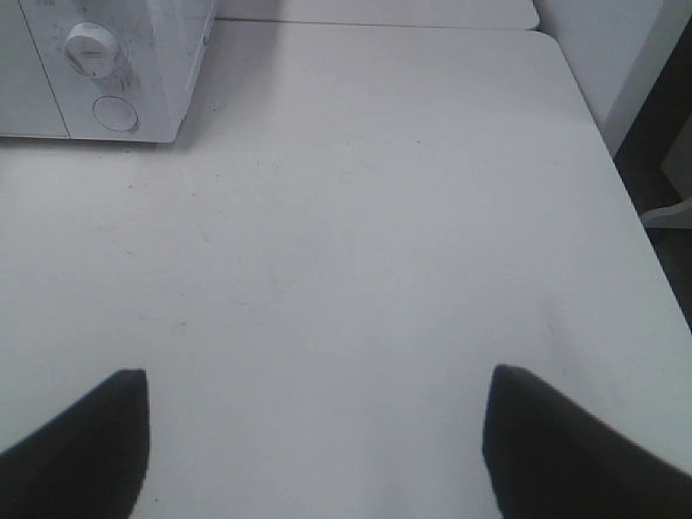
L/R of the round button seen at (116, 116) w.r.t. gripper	left
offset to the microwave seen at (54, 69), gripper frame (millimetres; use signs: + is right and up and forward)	-199, 45, 387
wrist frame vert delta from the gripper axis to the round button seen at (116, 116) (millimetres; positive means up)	7
